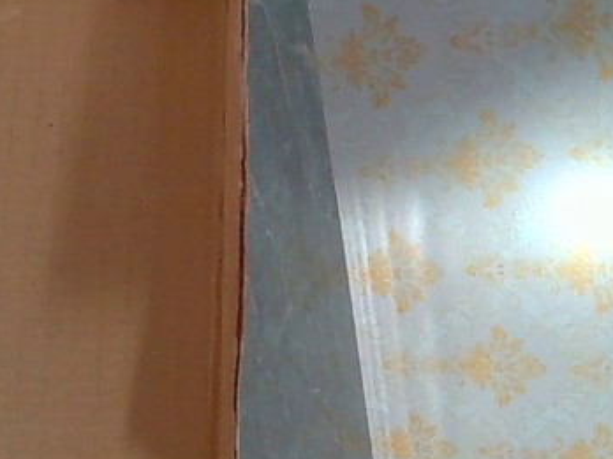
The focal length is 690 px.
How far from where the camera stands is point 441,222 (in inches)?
17.91

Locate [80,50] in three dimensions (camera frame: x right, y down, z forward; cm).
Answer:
(-4.1, -3.3, 12.5)

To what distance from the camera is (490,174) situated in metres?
0.435

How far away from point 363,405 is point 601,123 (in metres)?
0.249

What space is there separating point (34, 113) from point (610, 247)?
38.3cm

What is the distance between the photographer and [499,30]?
406 millimetres

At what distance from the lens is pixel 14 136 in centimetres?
12.3

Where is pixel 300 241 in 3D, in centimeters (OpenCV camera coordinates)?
(-0.4, 0.8, 40.3)

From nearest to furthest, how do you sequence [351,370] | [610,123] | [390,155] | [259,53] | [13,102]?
[13,102] < [259,53] < [610,123] < [390,155] < [351,370]

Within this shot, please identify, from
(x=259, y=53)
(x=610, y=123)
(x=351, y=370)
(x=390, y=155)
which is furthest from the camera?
(x=351, y=370)

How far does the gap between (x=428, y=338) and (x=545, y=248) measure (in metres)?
0.099

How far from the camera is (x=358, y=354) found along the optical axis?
19.85 inches

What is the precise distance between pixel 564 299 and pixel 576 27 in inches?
6.39

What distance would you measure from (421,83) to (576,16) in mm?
87

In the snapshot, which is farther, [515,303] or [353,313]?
[353,313]

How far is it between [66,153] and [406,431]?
447 millimetres

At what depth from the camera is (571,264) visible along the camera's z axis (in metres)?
0.439

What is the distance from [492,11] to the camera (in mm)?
404

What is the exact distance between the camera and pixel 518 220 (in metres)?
0.440

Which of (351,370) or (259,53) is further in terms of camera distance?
(351,370)

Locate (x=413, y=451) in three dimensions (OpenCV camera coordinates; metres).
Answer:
(0.081, 0.170, 0.524)

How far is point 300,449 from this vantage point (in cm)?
39.1

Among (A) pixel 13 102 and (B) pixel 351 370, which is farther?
(B) pixel 351 370
